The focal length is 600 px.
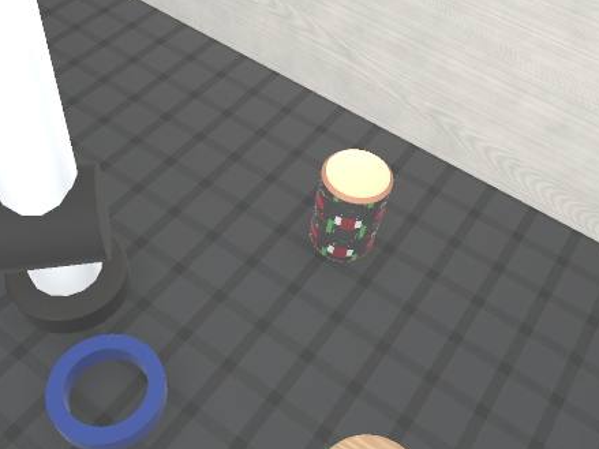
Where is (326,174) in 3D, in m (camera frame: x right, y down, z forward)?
(0.027, -0.051, 0.605)

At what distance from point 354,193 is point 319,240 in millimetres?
90

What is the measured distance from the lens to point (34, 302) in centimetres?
56.6

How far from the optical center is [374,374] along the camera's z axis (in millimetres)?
595

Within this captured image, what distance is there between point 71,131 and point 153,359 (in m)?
0.353

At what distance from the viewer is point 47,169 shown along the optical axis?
469mm

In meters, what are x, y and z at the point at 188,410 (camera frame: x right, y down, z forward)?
(-0.105, 0.176, 0.553)

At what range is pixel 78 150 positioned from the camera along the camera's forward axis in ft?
2.421

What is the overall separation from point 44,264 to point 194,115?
34.6 cm

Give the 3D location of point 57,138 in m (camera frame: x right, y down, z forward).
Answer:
(-0.190, -0.068, 0.467)

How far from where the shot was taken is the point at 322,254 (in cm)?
67.4

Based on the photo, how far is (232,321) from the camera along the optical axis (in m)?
0.615

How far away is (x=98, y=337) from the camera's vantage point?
0.562m

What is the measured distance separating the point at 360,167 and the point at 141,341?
28.0 centimetres

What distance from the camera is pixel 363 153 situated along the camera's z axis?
2.062 ft

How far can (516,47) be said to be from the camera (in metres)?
0.832
